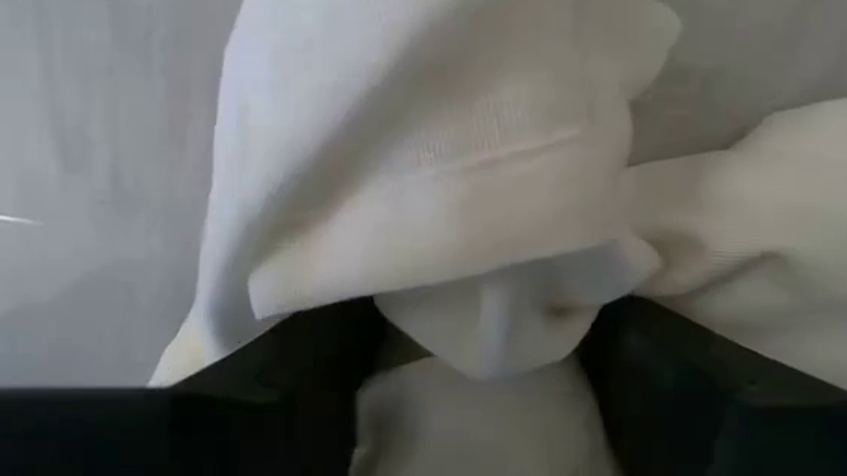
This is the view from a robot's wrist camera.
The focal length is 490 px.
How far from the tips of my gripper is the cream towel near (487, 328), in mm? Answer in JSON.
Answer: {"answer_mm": 34}
